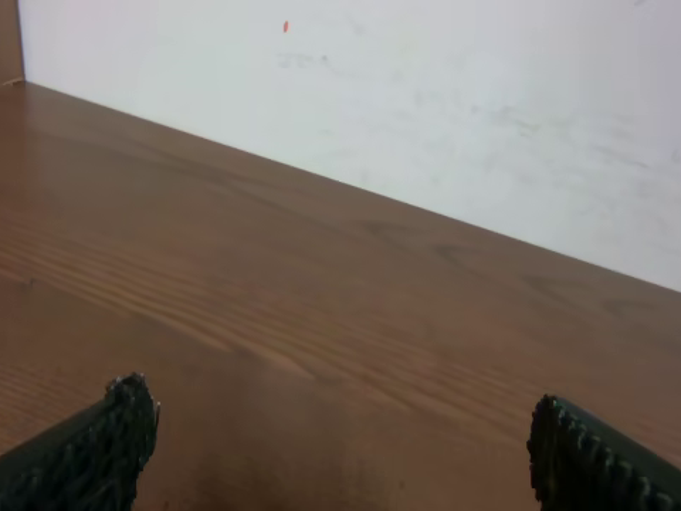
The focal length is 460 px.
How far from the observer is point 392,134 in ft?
1.901

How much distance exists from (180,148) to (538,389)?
48.4 centimetres

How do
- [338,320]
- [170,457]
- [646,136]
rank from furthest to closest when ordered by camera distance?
[646,136], [338,320], [170,457]

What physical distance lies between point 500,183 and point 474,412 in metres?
0.340

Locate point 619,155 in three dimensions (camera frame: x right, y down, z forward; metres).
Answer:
(0.331, -0.119, 0.542)

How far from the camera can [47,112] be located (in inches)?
22.49

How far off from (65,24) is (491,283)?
61.6cm

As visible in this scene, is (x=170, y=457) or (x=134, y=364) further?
(x=134, y=364)

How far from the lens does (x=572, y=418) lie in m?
0.081

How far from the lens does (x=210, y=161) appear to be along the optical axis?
22.63 inches

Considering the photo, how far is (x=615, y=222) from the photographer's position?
57.9cm

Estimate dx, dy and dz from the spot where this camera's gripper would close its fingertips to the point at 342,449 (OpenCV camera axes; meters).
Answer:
(0.002, 0.084, 0.184)

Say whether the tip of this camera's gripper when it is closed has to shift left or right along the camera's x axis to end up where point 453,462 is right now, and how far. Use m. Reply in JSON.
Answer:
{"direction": "right", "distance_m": 0.072}

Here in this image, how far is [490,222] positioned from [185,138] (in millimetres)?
418

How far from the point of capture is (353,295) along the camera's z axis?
415 mm

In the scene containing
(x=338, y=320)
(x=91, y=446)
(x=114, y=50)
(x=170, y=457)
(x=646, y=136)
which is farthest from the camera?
(x=114, y=50)

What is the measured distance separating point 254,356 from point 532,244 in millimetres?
439

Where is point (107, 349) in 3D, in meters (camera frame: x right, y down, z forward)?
(-0.150, 0.061, 0.295)

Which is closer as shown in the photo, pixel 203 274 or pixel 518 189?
pixel 203 274

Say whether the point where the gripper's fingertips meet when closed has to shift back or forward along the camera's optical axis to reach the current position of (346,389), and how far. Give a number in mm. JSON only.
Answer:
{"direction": "forward", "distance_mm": 225}

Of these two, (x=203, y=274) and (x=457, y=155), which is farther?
(x=457, y=155)

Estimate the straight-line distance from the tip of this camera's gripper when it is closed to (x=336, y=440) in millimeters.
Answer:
204

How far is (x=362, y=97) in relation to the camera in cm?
56.5

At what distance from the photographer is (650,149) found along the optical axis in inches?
20.97

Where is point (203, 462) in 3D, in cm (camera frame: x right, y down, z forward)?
(-7.5, 11.2, 25.0)

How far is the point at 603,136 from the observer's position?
0.535 m

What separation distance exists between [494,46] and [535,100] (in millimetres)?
78
